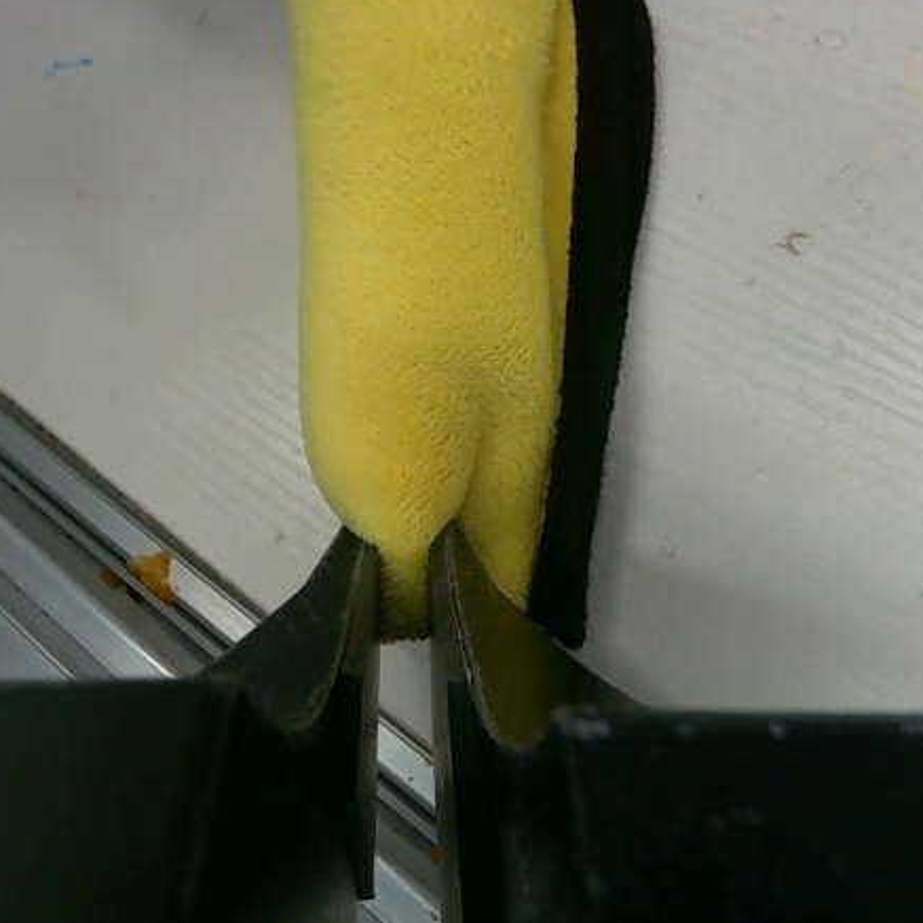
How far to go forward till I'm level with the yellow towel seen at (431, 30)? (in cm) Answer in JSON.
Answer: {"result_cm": 5.5}
